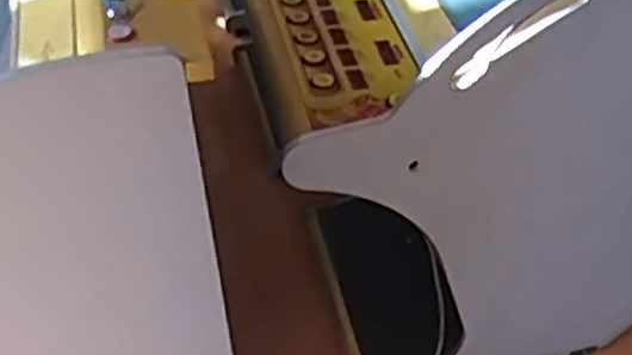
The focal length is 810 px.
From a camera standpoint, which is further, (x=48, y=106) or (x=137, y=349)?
(x=137, y=349)

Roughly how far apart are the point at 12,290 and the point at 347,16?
759 mm

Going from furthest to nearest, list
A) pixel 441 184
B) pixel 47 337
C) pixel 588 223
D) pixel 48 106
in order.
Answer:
1. pixel 588 223
2. pixel 441 184
3. pixel 47 337
4. pixel 48 106

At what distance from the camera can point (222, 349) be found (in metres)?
1.31

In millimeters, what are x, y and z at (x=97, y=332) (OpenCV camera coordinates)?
(-306, 224, 1245)

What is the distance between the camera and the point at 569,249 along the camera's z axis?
5.614ft

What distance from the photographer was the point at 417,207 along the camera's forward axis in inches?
56.57

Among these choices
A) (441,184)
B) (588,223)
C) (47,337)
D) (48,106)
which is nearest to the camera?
(48,106)

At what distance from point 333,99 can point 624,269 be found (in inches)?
34.03

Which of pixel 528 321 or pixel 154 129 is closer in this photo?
pixel 154 129

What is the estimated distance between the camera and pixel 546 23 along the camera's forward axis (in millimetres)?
1220

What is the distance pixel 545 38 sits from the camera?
126.4cm

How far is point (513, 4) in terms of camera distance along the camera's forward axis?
1150mm

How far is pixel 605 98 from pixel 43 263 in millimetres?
999

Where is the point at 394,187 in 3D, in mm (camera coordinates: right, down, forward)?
(133, 17, 1368)

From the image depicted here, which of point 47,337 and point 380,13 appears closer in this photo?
point 47,337

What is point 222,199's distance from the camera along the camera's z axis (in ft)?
8.05

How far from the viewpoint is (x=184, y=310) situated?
1253 millimetres

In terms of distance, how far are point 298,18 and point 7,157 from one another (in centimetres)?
67.5

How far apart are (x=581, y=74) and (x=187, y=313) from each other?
30.49 inches

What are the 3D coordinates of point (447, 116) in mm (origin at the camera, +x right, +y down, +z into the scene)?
(218, -101, 1326)

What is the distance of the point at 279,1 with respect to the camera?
1.58 metres

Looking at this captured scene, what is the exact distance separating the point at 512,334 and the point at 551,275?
0.541ft
